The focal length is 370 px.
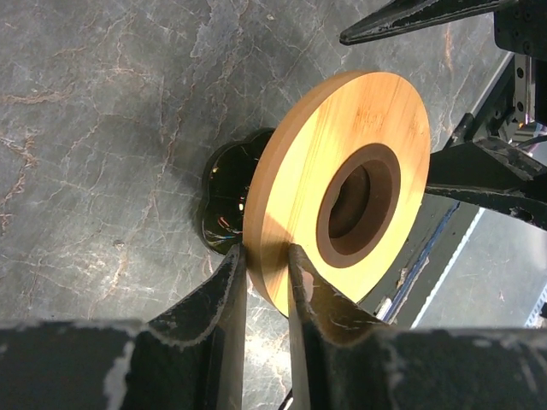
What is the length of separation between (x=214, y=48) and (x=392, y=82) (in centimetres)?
11.2

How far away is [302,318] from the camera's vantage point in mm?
82

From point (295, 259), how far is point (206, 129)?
130 mm

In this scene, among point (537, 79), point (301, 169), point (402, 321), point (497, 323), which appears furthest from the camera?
point (497, 323)

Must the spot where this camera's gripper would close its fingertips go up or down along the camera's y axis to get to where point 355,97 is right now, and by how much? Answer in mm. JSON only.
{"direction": "up", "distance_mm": 61}

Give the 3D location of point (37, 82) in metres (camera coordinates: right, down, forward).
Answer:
(-0.111, -0.058, 0.172)

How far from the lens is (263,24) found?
0.759 ft

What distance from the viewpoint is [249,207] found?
140 millimetres

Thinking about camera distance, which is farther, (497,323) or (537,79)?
(497,323)

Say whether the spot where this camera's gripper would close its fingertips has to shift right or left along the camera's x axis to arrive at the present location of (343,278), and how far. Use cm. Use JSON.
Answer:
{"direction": "right", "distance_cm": 3.7}

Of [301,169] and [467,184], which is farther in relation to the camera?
[467,184]

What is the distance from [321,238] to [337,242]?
23 millimetres

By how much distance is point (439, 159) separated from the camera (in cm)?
22.4

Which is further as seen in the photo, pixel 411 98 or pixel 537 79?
pixel 537 79

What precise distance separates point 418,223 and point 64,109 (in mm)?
332

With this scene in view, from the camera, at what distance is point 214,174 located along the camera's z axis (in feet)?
0.778

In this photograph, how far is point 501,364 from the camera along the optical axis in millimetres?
31

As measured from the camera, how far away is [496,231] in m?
0.494

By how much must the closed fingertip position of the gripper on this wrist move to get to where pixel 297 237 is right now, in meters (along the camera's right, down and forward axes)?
(0.012, -0.006, 0.000)

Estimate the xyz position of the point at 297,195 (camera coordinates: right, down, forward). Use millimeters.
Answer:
(9, -4, 141)

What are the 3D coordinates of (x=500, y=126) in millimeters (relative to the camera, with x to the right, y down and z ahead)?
(254, -87, 412)

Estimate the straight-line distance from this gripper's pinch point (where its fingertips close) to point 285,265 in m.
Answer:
0.009

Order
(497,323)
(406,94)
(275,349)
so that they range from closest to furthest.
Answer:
1. (406,94)
2. (275,349)
3. (497,323)

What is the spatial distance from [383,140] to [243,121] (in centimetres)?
10.4

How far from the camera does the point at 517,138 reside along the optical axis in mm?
445

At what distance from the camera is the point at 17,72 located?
167 mm

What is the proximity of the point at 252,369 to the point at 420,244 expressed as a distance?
0.719 feet
